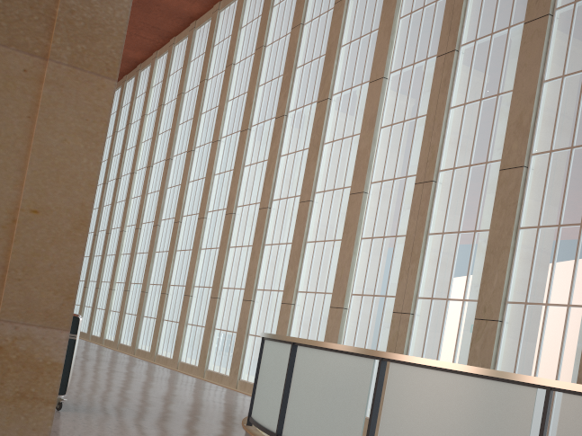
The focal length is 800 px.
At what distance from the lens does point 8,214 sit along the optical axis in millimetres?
6256

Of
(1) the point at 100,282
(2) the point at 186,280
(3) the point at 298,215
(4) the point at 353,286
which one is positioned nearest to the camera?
(4) the point at 353,286

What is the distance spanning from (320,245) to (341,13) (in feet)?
26.5

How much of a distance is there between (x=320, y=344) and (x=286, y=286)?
1534 centimetres

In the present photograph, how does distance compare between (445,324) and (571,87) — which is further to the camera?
(445,324)

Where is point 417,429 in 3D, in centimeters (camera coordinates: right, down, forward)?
(157, 261, 962)

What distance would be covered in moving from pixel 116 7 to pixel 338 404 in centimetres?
631

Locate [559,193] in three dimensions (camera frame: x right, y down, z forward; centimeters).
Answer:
(569, -51, 1687)

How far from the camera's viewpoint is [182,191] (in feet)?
128

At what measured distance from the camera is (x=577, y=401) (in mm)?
8456

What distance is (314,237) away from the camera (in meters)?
26.2

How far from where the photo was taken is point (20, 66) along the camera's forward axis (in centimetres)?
638

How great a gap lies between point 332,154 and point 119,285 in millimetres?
23410

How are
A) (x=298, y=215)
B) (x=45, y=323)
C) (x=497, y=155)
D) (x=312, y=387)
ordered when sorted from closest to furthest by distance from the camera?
(x=45, y=323) < (x=312, y=387) < (x=497, y=155) < (x=298, y=215)

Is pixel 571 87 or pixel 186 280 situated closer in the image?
pixel 571 87

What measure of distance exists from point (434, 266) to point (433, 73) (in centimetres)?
560

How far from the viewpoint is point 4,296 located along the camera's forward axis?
20.2 feet

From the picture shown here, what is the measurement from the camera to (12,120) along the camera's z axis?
632 cm

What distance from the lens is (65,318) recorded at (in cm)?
636

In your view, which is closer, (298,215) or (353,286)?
(353,286)

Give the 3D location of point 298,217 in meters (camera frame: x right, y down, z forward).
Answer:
(0.25, -0.02, 27.26)

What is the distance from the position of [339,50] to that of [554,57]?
10.6m

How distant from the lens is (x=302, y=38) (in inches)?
1206
